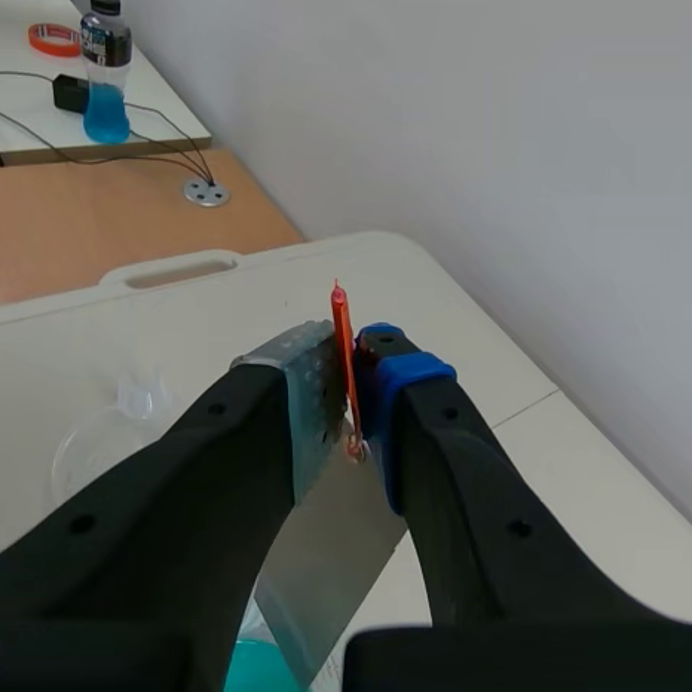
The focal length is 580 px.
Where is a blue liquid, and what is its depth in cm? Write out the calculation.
Position in the image: (106, 116)
Edge pixels: (106, 85), (106, 143)
Apparent size = 143 - 85 = 58 px
Physical size ≈ 9.0 cm
Depth = focal length * physical size / apparent size = 580 * 9.0 / 58 = 90.0 cm
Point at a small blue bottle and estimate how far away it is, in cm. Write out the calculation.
Position in the image: (106, 34)
Edge pixels: (86, 68), (128, 66)
Apparent size = sqrt((128 - 86)^2 + (68 - 66)^2) = 42 px
Physical size ≈ 6.1 cm
Depth = focal length * physical size / apparent size = 580 * 6.1 / 42 = 84.2 cm
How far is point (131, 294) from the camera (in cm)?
49.6
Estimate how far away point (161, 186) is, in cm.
94.6
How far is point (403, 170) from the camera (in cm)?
77.0
